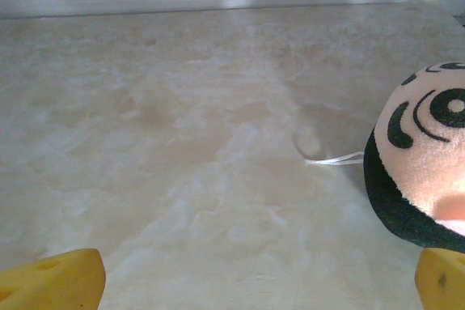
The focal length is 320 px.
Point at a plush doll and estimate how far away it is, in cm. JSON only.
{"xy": [445, 162], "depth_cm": 12.8}
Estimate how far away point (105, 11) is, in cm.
43.4
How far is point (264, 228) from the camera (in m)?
0.196
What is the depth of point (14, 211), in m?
0.210
